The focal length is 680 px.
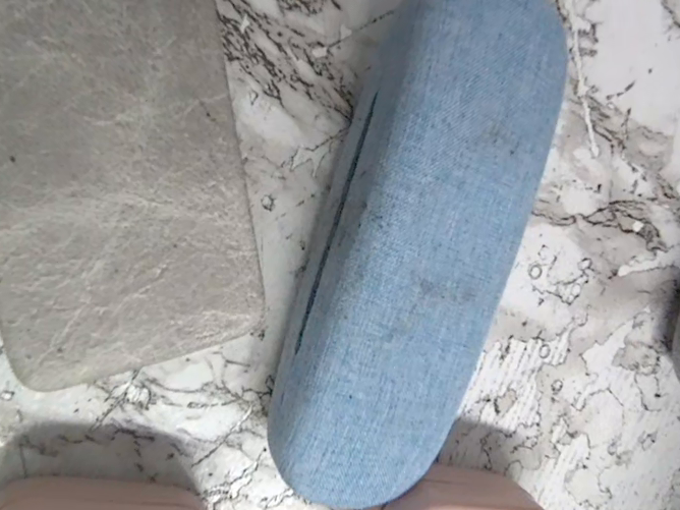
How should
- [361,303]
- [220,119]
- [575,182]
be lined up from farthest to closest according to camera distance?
1. [575,182]
2. [361,303]
3. [220,119]

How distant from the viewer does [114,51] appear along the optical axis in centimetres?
15.6

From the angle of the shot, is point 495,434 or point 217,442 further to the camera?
point 495,434

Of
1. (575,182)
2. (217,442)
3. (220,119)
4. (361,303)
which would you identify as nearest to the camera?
(220,119)

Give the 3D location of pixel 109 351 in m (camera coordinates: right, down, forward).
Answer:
(-0.058, 0.023, 0.171)

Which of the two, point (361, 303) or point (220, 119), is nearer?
point (220, 119)

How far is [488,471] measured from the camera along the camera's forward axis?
0.26 m

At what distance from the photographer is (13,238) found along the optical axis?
15.7cm

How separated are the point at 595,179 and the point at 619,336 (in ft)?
0.20

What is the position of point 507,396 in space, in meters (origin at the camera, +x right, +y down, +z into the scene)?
(0.063, 0.049, 0.260)

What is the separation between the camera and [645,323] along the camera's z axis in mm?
275

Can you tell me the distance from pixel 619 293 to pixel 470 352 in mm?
89

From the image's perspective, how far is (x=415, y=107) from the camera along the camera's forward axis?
0.601 ft

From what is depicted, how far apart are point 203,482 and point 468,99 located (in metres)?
0.14

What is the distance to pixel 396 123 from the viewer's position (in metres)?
0.18

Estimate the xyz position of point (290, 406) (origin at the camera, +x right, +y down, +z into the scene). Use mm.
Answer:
(-14, 40, 197)

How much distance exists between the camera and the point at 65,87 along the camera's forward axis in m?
0.15

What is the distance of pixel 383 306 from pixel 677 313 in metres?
0.15

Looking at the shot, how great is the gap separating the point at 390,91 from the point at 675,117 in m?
0.13

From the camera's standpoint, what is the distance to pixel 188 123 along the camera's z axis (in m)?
0.17

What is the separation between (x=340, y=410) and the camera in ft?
0.64

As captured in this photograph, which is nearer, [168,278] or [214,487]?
[168,278]

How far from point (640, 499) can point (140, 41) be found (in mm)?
265
